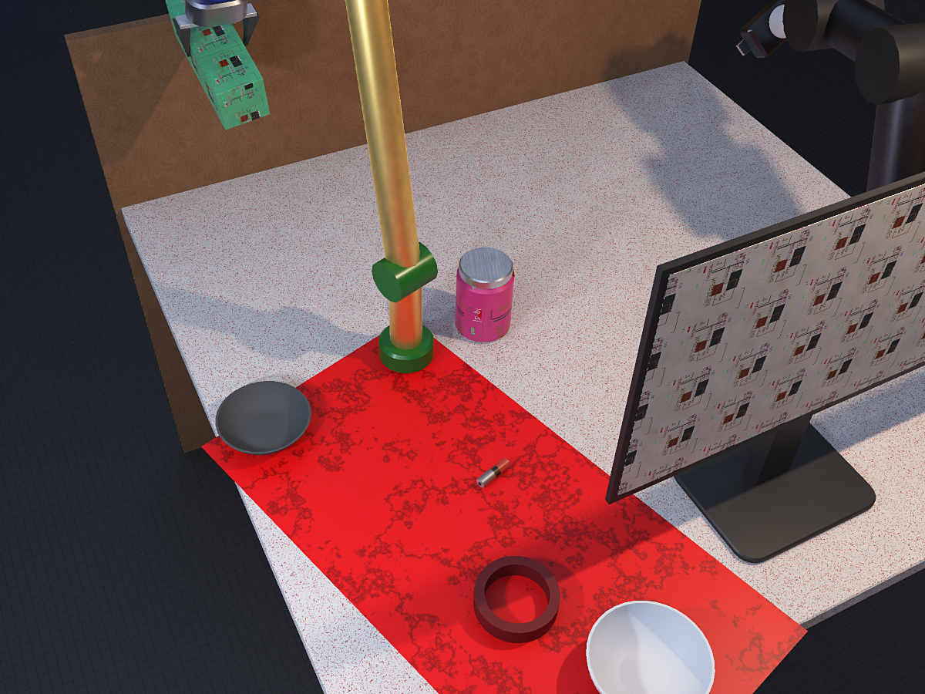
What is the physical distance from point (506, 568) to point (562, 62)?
3.526 feet

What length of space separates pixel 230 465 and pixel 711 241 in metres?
0.852

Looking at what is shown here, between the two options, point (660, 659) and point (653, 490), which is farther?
point (653, 490)

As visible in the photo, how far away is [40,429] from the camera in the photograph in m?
2.155

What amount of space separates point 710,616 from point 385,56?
742mm

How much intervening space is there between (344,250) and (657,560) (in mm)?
705

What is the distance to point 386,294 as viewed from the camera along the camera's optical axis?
4.334 feet

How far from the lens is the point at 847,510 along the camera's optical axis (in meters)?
1.257

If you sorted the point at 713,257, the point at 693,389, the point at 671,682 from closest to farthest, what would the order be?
the point at 713,257 → the point at 693,389 → the point at 671,682

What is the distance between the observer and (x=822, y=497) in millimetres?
1270

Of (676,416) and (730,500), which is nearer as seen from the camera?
(676,416)

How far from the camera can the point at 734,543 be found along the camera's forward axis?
47.99 inches

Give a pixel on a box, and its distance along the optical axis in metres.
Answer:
[224,71], 1.345 metres

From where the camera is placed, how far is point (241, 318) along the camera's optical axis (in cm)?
148.1

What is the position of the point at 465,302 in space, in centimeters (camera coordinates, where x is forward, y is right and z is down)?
(140.9, 0.4, -6.3)

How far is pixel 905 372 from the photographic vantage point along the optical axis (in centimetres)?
124.0

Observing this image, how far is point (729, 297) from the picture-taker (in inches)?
36.38

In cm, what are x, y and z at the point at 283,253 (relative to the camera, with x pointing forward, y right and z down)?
(158.4, -28.6, -14.9)
